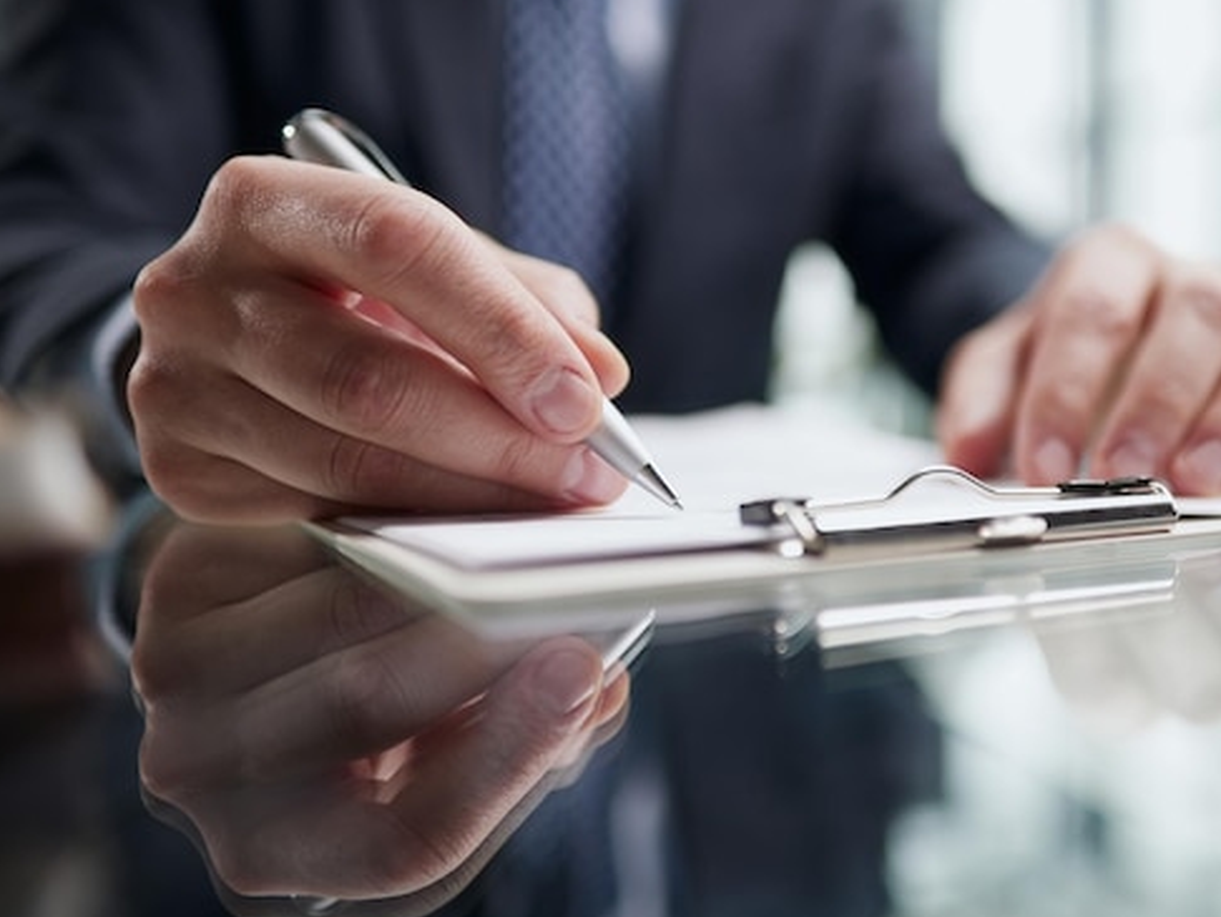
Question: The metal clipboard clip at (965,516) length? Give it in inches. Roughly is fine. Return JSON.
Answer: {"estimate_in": 4}

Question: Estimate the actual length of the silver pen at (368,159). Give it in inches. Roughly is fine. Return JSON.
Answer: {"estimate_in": 6}

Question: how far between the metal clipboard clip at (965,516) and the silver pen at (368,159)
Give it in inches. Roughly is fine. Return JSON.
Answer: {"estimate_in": 8}

